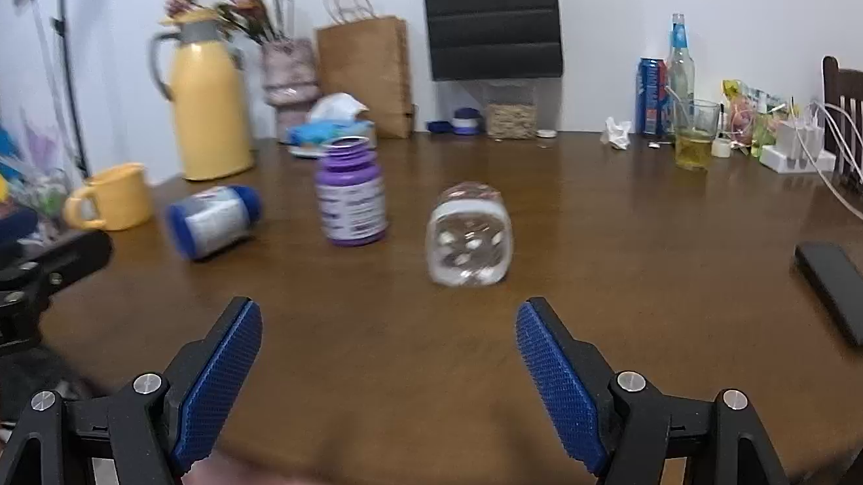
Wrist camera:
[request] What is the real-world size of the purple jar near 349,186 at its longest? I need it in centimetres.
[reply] 10.5 cm
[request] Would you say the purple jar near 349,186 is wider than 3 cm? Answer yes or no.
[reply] yes
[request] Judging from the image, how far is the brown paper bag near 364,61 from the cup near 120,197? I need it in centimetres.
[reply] 56.4 cm
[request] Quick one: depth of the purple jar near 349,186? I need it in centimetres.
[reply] 37.1 cm
